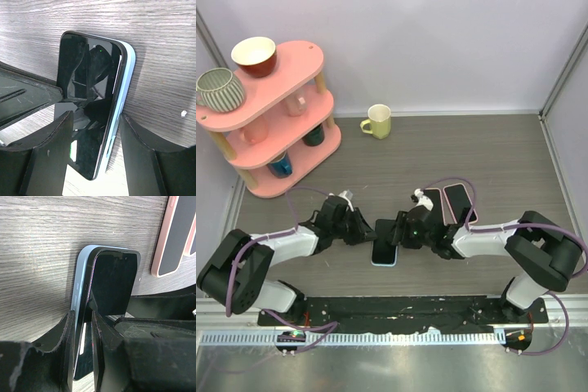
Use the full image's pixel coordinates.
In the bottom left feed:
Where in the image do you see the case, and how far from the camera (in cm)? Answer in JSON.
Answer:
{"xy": [80, 278], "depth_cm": 13.4}

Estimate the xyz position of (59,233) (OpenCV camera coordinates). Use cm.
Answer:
(-2.9, -4.5, 11.7)

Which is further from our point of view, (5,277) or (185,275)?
(185,275)

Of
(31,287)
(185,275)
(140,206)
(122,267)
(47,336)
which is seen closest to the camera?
(47,336)

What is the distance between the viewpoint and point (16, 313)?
0.12 meters

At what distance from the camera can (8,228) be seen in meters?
0.09

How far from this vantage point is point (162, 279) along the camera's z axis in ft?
0.97

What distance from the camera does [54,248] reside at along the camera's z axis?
11.8cm

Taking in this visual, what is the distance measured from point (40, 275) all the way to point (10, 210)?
45 mm

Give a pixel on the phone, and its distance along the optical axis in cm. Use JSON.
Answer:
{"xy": [114, 281], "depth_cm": 15.2}

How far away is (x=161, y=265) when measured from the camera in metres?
0.24

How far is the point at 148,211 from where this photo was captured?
0.19 m

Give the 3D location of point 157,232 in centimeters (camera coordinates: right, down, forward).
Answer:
(7.9, -8.2, 22.0)

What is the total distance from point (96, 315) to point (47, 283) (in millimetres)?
46

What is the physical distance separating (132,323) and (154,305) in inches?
2.34

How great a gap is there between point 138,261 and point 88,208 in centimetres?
7.4

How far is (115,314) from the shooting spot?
6.90 inches

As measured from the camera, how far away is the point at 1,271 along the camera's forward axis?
97 millimetres

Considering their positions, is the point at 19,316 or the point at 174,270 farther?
the point at 174,270
